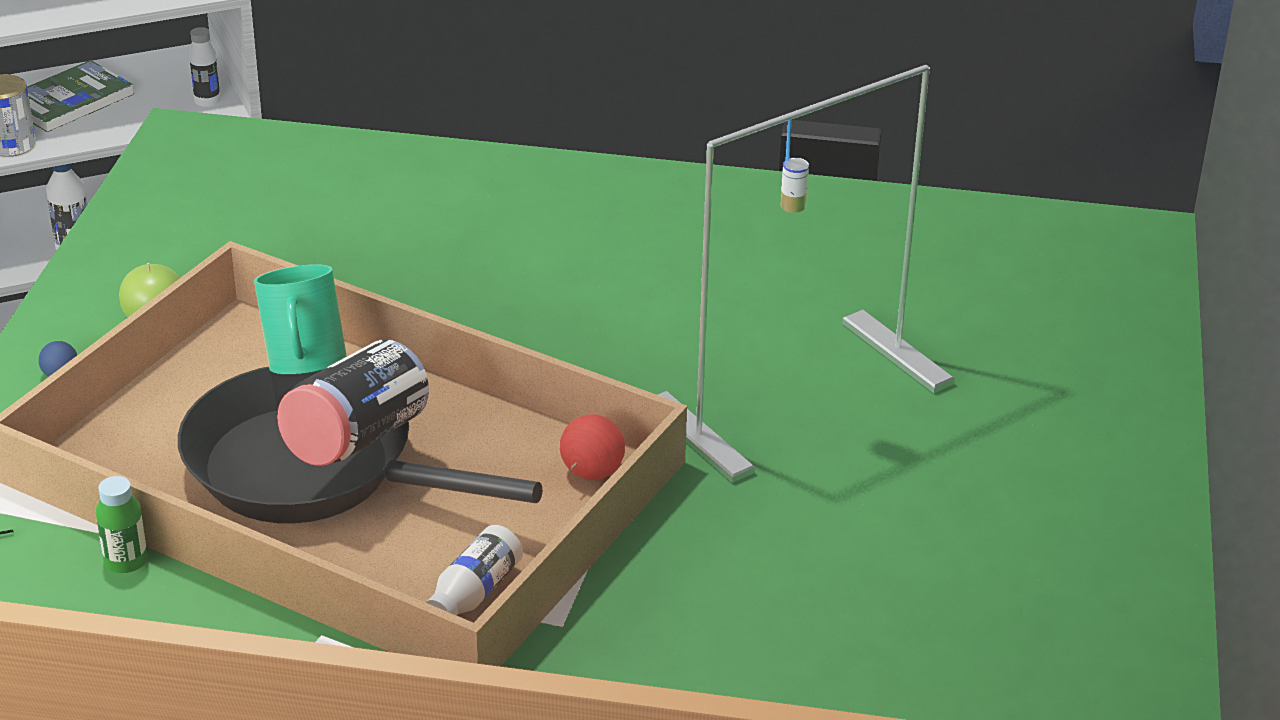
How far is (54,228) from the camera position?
3.74m

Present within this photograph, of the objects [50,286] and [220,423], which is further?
[50,286]

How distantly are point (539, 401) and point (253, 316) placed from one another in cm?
37.6

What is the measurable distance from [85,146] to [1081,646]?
2006 mm

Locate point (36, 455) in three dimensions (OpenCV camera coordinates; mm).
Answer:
(-613, 97, 2322)

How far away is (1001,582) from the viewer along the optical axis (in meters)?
2.28

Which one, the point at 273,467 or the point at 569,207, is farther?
the point at 569,207

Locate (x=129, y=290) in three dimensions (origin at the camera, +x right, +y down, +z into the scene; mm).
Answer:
(-574, -78, 2572)

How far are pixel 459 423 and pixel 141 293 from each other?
0.40 meters

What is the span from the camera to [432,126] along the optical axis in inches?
180.02

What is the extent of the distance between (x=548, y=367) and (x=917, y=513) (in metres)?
0.42

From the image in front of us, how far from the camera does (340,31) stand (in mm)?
4886

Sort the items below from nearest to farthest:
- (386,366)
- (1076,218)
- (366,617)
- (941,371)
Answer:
(366,617) → (386,366) → (941,371) → (1076,218)

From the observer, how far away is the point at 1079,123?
462.4 centimetres

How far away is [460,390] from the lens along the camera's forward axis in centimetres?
251.9

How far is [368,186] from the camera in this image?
2.86m

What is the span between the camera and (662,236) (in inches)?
109.52
